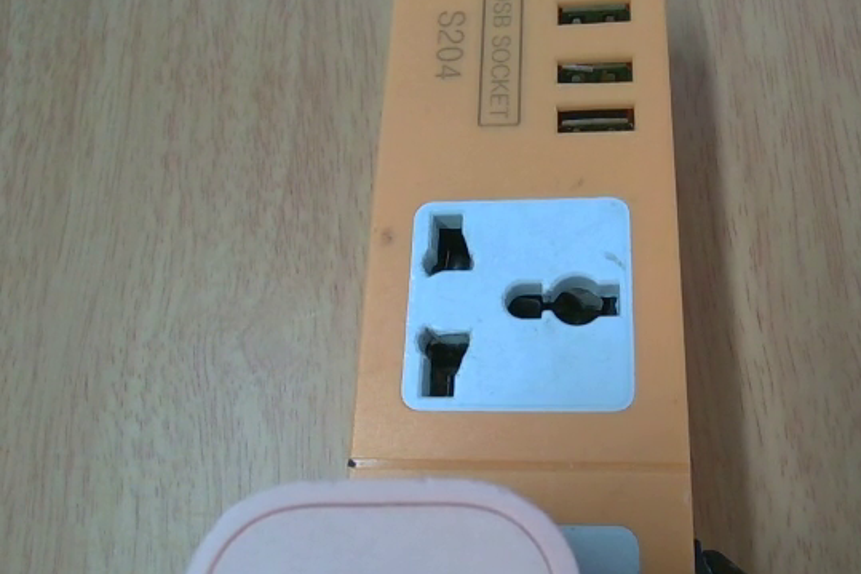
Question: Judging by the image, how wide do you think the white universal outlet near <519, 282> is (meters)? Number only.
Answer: 0.033

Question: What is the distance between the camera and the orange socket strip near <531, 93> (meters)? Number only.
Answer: 0.104

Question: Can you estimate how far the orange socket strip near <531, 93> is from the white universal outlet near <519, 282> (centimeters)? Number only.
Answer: 3.4

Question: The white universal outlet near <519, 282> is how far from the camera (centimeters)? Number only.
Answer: 9.5

